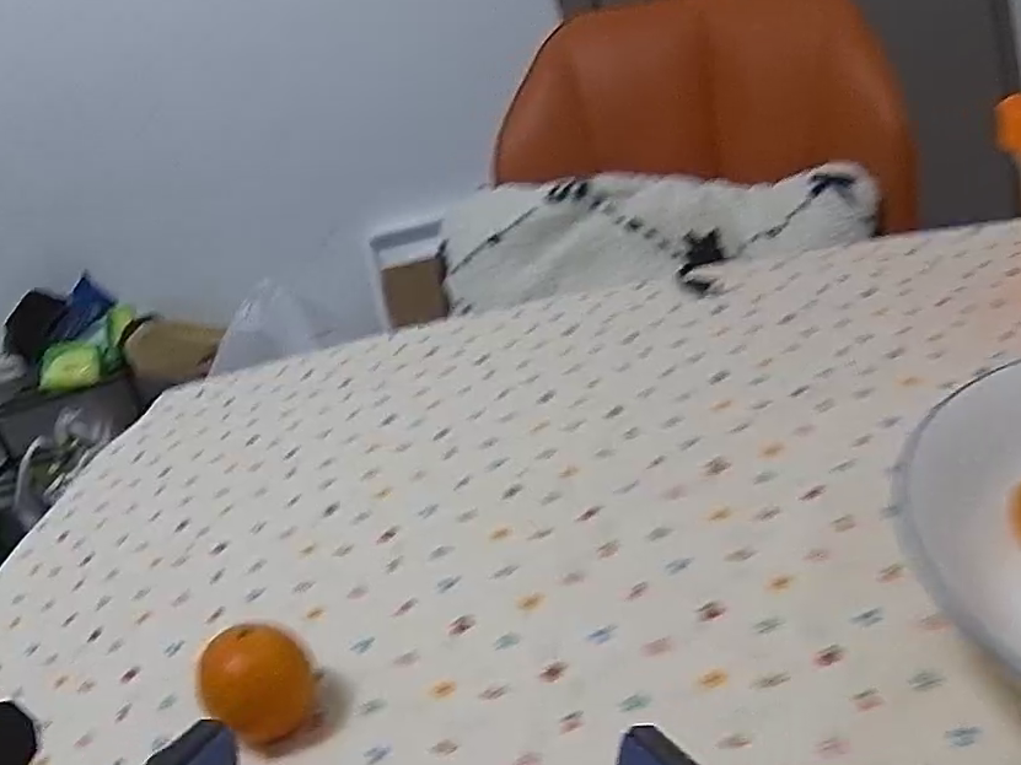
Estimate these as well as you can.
- Would the large orange at pixel x=258, y=680 be narrow enough for fingers opened to 22 millimeters? (Y/N)
- N
- which way must the large orange at pixel x=258, y=680 travel sideways to end up centred in the photo?
- right
